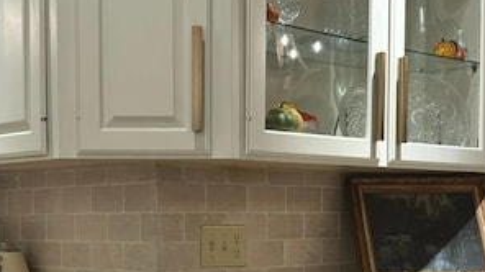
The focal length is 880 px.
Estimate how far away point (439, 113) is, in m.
2.59
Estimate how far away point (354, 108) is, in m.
2.36
